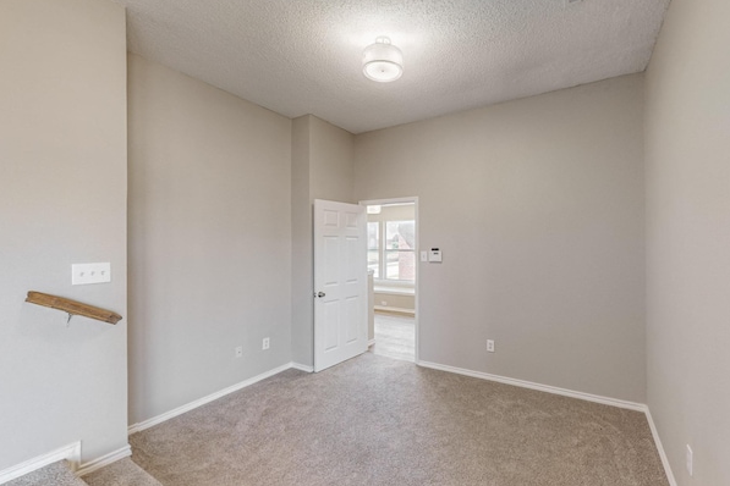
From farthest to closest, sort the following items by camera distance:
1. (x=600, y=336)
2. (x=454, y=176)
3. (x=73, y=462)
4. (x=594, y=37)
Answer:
(x=454, y=176) > (x=600, y=336) > (x=594, y=37) > (x=73, y=462)

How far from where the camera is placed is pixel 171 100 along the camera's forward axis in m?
2.94

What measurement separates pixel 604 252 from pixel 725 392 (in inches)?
77.3

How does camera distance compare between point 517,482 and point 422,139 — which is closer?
point 517,482

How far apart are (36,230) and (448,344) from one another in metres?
3.54

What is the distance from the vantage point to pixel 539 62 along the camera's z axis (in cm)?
277

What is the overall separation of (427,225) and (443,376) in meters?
1.68

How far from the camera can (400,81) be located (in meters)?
3.12

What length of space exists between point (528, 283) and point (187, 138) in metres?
3.43

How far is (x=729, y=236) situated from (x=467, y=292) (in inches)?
101

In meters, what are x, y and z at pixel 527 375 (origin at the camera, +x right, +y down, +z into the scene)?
(1.62, 1.32, 3.40)

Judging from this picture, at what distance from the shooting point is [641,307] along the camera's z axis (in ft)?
9.39

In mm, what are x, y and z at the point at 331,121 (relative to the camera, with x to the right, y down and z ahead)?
(-387, -1450, 4153)

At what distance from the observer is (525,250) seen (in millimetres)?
3410

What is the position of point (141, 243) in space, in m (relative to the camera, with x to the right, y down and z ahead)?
(-1.72, 0.00, 2.73)

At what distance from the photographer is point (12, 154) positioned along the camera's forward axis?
5.95 feet

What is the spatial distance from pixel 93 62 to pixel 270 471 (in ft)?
8.87

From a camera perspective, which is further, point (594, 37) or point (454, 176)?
point (454, 176)

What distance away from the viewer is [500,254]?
11.6ft

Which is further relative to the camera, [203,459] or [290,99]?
[290,99]

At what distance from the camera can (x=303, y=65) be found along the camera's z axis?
2.86 metres

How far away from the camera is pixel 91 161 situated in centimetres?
209

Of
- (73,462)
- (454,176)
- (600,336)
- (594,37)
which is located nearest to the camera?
(73,462)
